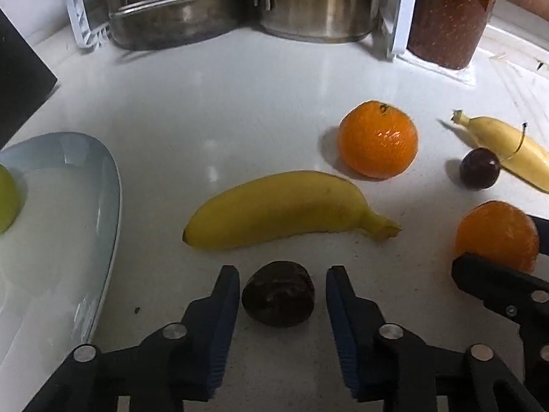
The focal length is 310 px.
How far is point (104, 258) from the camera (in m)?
0.12
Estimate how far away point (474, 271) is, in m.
0.11
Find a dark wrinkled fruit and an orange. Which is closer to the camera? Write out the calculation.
Dark wrinkled fruit: at (279, 295), depth ≈ 10.9 cm
Orange: at (379, 141), depth ≈ 15.7 cm
Comparison: 10.9 < 15.7
Closer: dark wrinkled fruit
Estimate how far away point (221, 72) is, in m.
0.27
